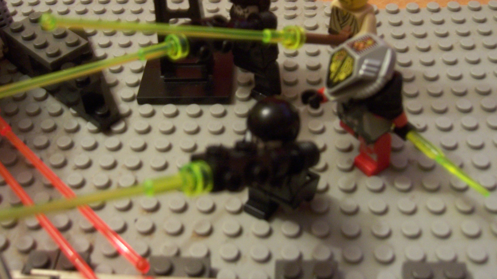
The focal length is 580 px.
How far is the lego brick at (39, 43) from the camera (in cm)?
20.5
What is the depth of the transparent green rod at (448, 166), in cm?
15.8
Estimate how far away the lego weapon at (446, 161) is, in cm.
15.8
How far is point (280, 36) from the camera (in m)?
0.167
